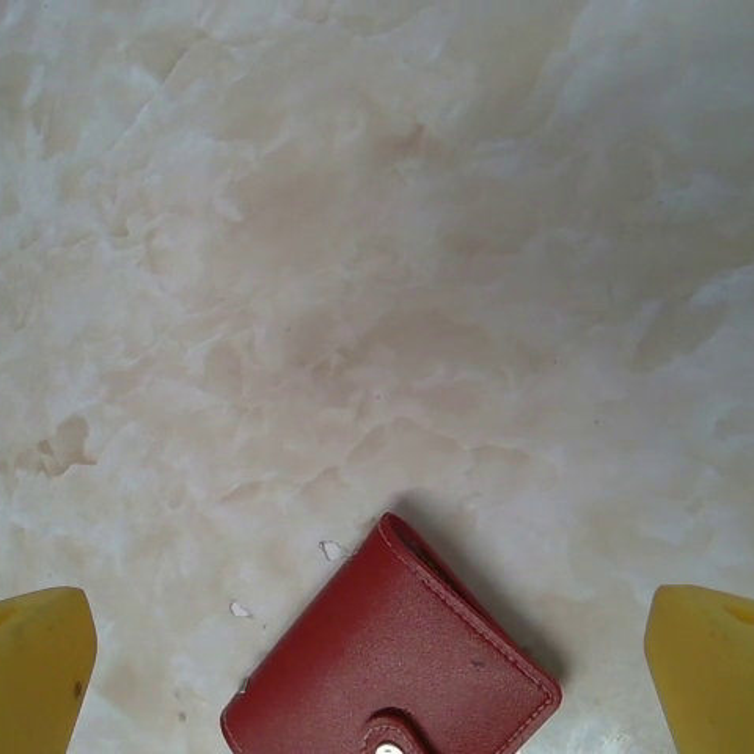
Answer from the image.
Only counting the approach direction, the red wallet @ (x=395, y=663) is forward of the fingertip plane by 69 mm.
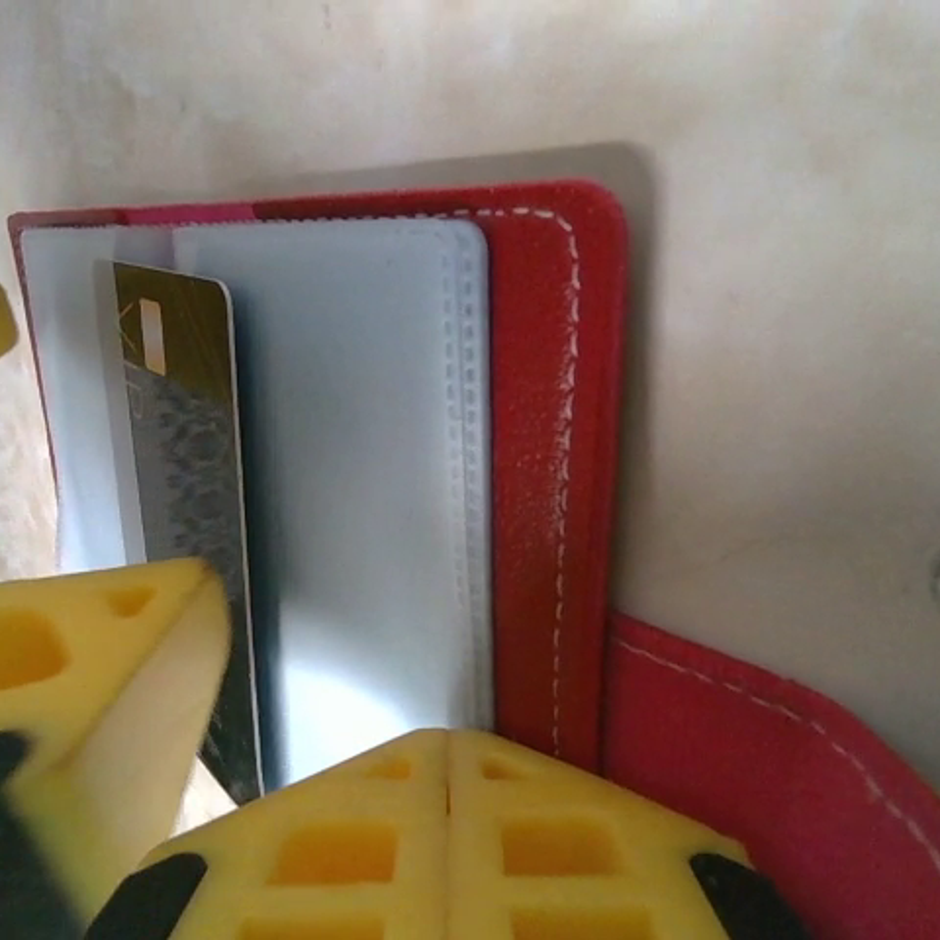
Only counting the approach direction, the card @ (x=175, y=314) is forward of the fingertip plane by 43 mm.
